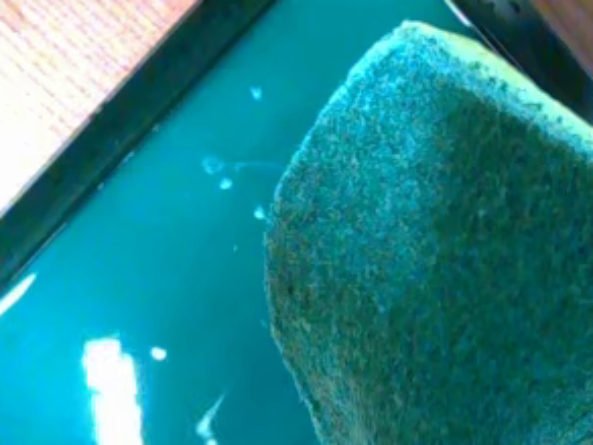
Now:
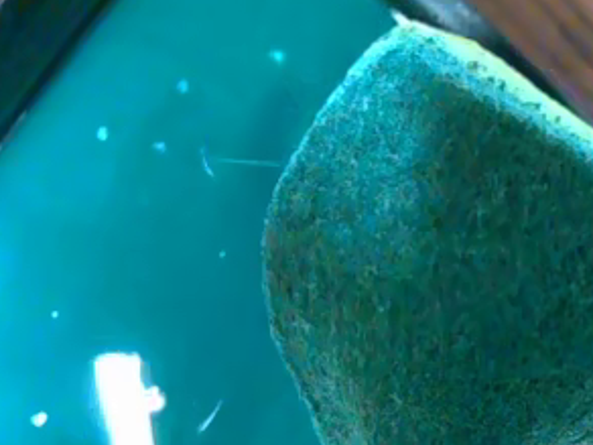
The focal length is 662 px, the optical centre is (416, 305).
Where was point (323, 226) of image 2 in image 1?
moved
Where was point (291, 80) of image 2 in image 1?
hidden
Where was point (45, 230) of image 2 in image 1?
[162, 232]
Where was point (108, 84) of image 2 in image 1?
[235, 104]
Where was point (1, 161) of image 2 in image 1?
[129, 166]
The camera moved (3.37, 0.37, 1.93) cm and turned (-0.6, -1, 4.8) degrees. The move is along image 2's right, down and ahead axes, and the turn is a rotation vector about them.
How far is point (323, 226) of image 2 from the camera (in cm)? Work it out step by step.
In image 1: it moved, so can't triangulate
Depth by eye ~ 8.9 cm
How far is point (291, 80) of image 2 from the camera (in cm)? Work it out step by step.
In image 1: hidden, so can't triangulate
Depth by eye ~ 21.7 cm
